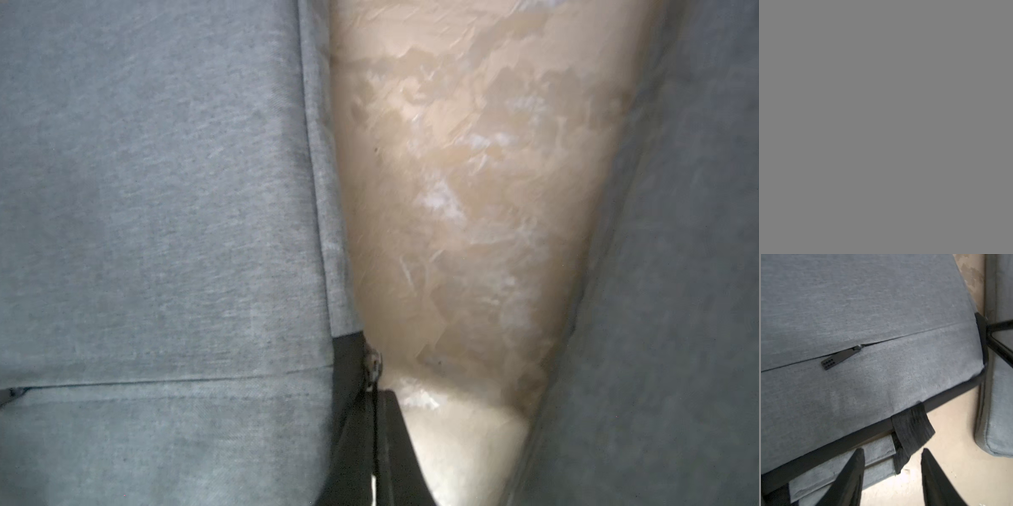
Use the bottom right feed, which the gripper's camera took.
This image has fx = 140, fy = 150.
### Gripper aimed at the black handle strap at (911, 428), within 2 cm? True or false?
false

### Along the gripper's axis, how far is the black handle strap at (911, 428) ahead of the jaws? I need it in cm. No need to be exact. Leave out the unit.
5

